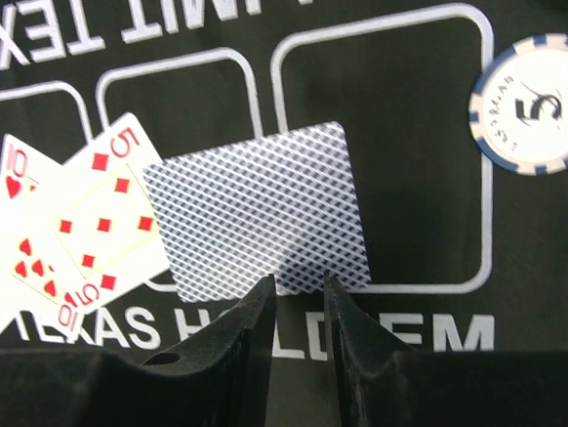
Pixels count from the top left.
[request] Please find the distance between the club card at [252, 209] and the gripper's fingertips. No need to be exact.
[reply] About 0.04 m.
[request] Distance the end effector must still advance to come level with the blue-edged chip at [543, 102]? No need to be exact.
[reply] About 0.02 m.
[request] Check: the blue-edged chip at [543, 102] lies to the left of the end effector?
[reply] Nope.
